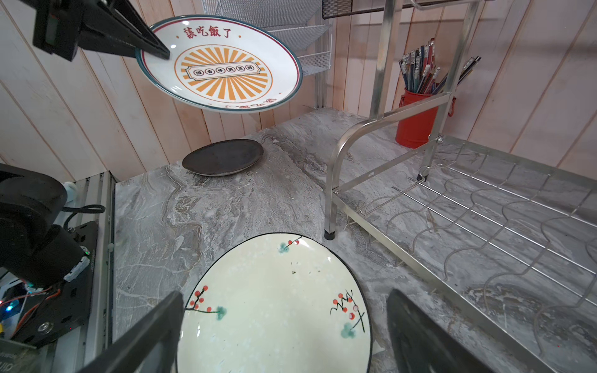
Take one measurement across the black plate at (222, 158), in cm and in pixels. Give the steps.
Physical size ≈ 19.1 cm
Edge pixels: (185, 168), (262, 148)
Size in pixels = √((262 - 185)² + (168 - 148)²) = 80 px
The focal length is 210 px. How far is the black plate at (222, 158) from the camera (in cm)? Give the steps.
Distance = focal length · physical size / size in pixels = 210 · 19.1 / 80 = 50.1 cm
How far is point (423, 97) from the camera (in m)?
0.433
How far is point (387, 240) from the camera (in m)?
0.204
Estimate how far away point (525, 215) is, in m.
0.314
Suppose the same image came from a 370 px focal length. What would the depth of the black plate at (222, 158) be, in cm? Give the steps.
Distance = focal length · physical size / size in pixels = 370 · 19.1 / 80 = 88.3 cm
